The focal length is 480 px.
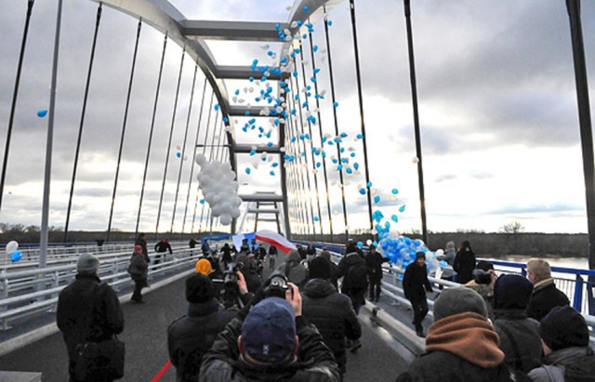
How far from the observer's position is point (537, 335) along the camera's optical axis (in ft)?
10.6

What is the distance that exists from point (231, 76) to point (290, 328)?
38.1 metres

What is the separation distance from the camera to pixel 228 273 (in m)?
4.50

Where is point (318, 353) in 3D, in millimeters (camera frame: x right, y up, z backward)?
(98, -762, -2256)

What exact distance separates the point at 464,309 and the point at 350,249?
37.9 ft

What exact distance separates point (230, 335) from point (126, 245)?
29674 mm

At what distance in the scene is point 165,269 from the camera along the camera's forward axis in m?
17.7

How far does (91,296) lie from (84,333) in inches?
12.8

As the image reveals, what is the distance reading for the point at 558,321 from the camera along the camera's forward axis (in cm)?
266

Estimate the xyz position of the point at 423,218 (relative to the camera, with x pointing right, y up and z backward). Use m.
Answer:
(3.28, -0.73, -12.55)

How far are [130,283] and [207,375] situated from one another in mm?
14373

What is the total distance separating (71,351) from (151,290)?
1073cm

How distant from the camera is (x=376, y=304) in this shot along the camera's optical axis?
1202cm

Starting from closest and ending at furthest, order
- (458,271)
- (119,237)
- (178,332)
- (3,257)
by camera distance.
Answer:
1. (178,332)
2. (458,271)
3. (3,257)
4. (119,237)

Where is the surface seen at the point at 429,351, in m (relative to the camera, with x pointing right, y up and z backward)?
(0.62, -0.76, -2.27)

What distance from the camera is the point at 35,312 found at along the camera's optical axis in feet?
31.3

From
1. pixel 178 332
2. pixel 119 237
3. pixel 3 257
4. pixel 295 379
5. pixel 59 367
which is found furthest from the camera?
pixel 119 237

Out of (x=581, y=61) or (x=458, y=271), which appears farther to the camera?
(x=458, y=271)

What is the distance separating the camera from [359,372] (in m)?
6.45

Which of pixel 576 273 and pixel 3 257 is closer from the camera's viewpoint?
pixel 576 273

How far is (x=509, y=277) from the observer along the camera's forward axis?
333cm

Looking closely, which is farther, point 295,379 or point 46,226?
point 46,226

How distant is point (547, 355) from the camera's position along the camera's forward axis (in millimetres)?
2670
